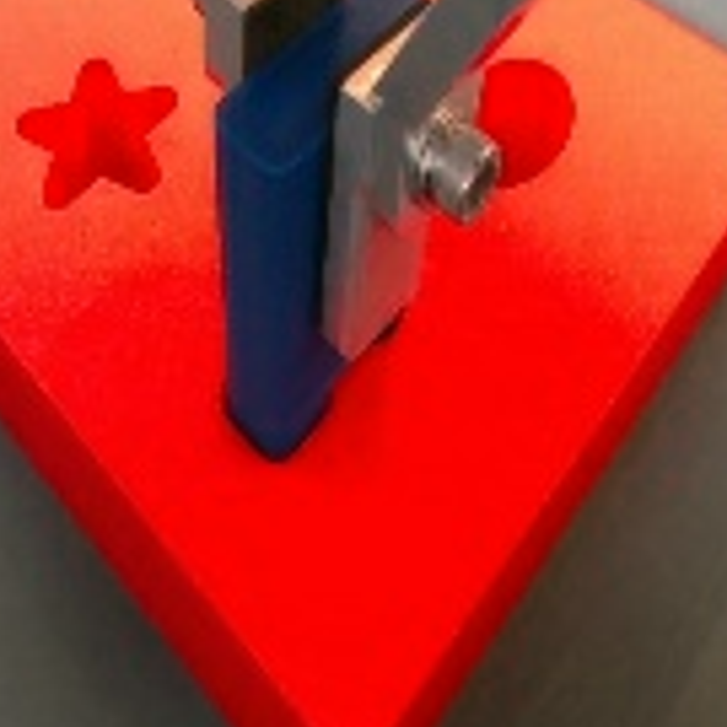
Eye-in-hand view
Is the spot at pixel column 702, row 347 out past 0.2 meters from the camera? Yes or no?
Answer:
Yes.
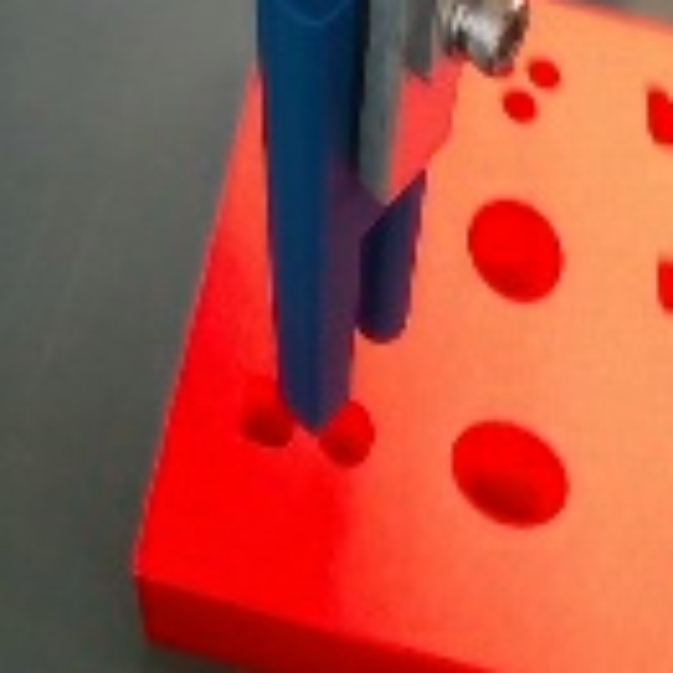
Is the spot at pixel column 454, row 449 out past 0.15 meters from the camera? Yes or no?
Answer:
Yes.
